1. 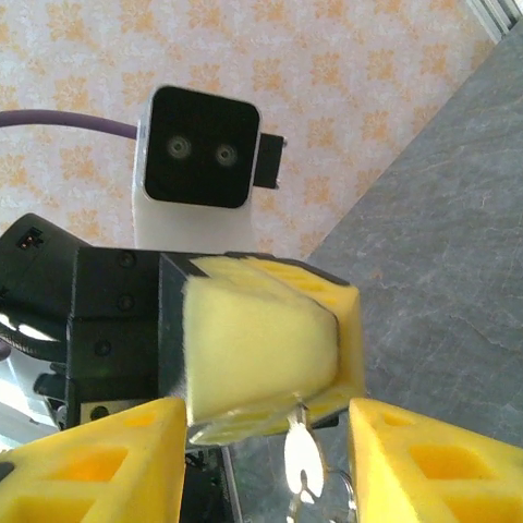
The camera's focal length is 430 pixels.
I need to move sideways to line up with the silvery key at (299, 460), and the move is 0.7 cm to the right.
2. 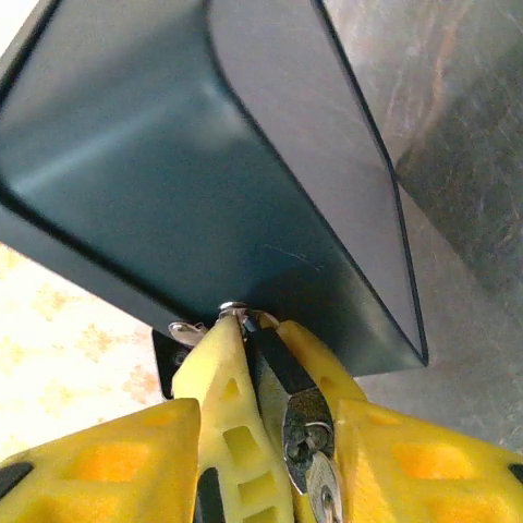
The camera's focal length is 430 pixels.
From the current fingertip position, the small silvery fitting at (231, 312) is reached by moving 1.1 cm to the left, 0.4 cm up and 3.6 cm forward.
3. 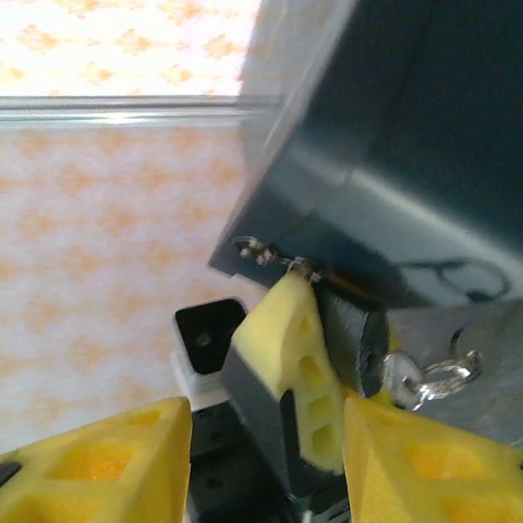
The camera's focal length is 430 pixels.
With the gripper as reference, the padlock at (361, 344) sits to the right.
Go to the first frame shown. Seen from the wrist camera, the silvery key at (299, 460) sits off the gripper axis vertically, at 1.4 cm down.
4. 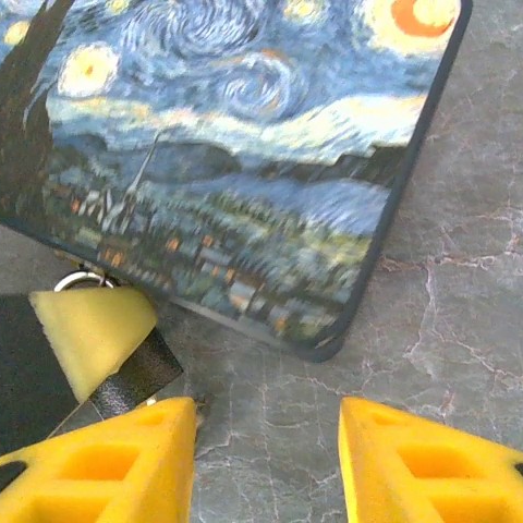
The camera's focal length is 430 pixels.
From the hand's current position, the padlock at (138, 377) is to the left.
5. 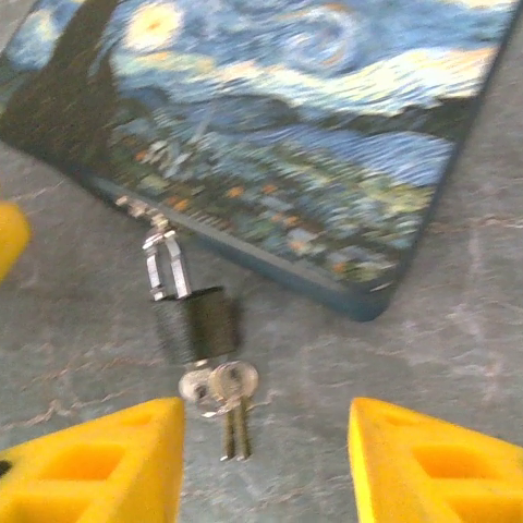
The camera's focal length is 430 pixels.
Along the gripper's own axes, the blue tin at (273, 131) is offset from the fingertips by 0.2 cm to the right, 5.1 cm up and 6.3 cm forward.
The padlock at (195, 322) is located 8.2 cm from the end effector's fingertips.
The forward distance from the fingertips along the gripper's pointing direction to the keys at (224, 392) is 7.1 cm.
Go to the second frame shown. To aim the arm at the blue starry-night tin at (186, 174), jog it 1.6 cm to the left and 5.0 cm up.
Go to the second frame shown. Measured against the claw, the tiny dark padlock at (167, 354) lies left.
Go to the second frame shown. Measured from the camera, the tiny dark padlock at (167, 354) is 19.6 cm away.
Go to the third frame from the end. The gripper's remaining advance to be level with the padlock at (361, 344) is 3.2 cm.
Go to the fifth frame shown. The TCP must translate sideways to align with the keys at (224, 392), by 1.9 cm to the left.
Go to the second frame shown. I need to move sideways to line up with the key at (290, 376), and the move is 0.5 cm to the right.
